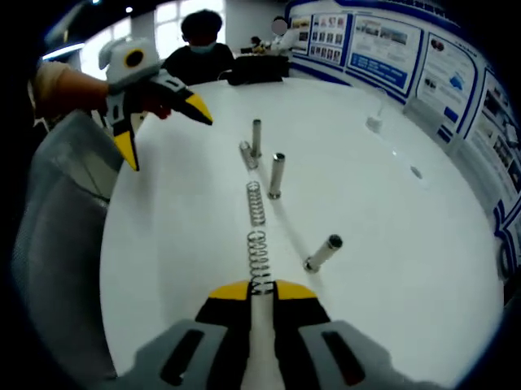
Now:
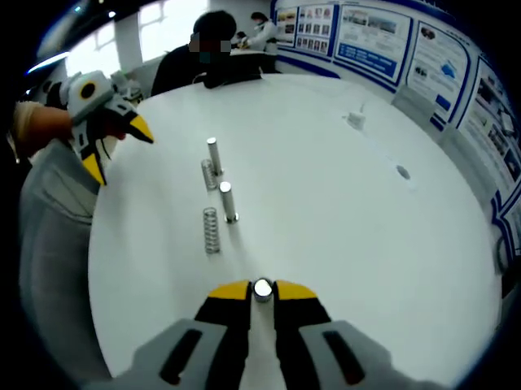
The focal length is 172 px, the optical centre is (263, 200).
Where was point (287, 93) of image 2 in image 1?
[310, 96]
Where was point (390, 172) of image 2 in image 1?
[404, 172]
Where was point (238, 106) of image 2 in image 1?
[265, 102]
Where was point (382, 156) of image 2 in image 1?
[398, 157]
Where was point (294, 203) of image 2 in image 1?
[329, 186]
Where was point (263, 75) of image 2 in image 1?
[284, 78]
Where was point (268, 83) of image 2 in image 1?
[289, 85]
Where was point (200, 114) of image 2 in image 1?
[229, 106]
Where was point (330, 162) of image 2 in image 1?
[355, 157]
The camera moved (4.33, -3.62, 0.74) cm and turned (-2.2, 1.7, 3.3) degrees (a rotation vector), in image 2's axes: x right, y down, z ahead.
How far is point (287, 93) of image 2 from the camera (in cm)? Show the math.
Same point in image 1: (310, 96)
Lens distortion: too large to triangulate
Depth: about 45.8 cm
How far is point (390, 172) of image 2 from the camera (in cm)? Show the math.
Same point in image 1: (404, 172)
Lens distortion: too large to triangulate
Depth: about 26.8 cm
